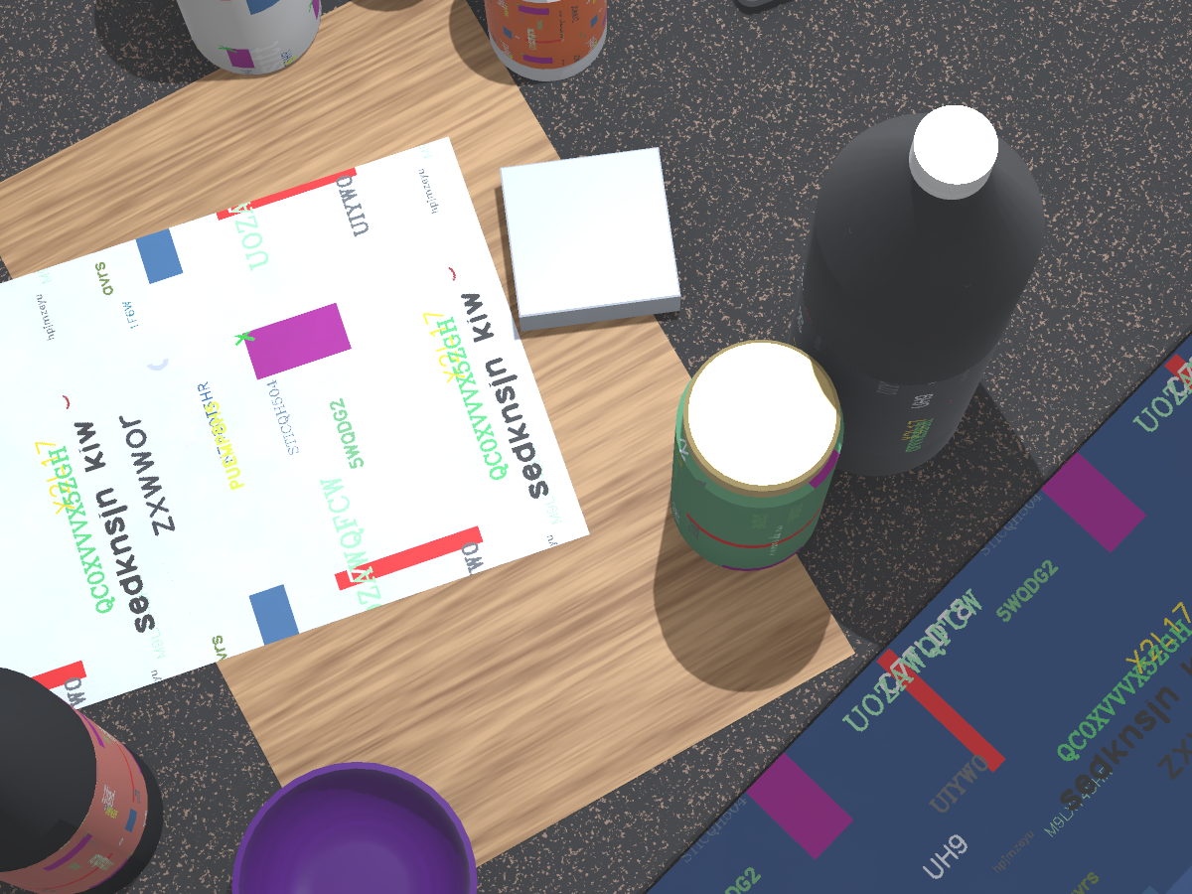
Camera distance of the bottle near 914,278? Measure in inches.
The depth is 37.4 inches.

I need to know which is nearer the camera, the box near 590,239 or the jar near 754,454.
The jar, it seems.

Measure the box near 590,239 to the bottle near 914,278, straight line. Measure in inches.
It's about 10.9 inches.

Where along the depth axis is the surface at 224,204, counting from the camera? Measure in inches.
The depth is 48.4 inches.

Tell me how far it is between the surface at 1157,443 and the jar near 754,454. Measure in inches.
Around 41.7 inches, point to point.

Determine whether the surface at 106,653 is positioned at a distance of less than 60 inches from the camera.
yep

